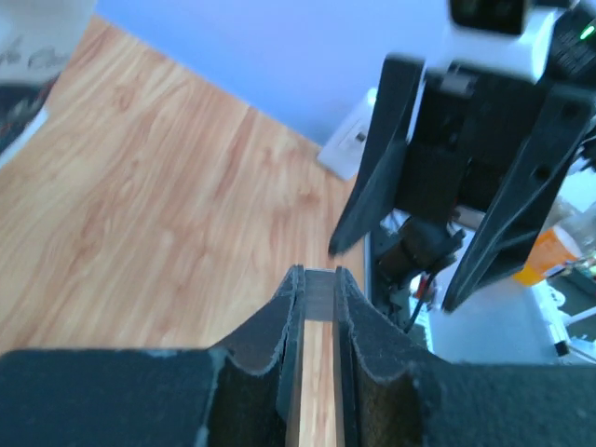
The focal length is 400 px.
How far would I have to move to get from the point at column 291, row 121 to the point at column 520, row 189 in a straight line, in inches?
Around 26.3 inches
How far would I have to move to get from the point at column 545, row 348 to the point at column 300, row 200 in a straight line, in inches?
Around 24.1 inches
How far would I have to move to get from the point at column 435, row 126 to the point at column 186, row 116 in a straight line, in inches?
Around 19.0 inches
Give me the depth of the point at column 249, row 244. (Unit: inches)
Around 21.8 inches
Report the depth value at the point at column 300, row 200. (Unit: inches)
Around 26.2 inches
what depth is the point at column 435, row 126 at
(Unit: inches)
Around 9.6 inches
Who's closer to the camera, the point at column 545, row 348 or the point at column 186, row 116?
The point at column 186, row 116
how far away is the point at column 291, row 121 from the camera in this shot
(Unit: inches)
Around 32.3 inches
